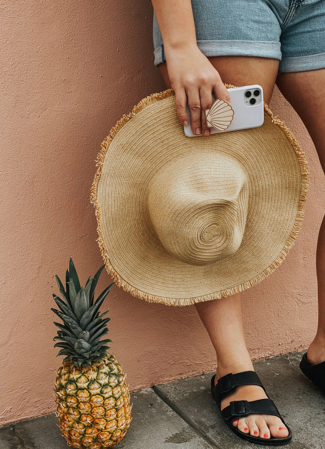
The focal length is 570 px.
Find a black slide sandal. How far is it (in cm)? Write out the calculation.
Pixel: (245, 406)
Opposite edges: (214, 374), (281, 445)
Span in pixels = √((281 - 214)² + (445 - 374)²) = 98 px
Actual span ≈ 18.1 cm
Distance from the camera = focal length · actual span / span in pixels = 570 · 18.1 / 98 = 105.3 cm
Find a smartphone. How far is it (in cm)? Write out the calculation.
Pixel: (241, 109)
Opposite edges: (185, 134), (262, 98)
Span in pixels = √((262 - 185)² + (134 - 98)²) = 85 px
Actual span ≈ 15.0 cm
Distance from the camera = focal length · actual span / span in pixels = 570 · 15.0 / 85 = 100.6 cm
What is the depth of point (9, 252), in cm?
110.2
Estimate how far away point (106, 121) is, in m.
1.160
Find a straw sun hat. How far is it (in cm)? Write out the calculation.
Pixel: (195, 203)
Opposite edges: (96, 212), (305, 196)
Span in pixels = √((305 - 96)² + (212 - 196)²) = 210 px
Actual span ≈ 38.0 cm
Distance from the camera = focal length · actual span / span in pixels = 570 · 38.0 / 210 = 103.1 cm
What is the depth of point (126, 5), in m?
1.149
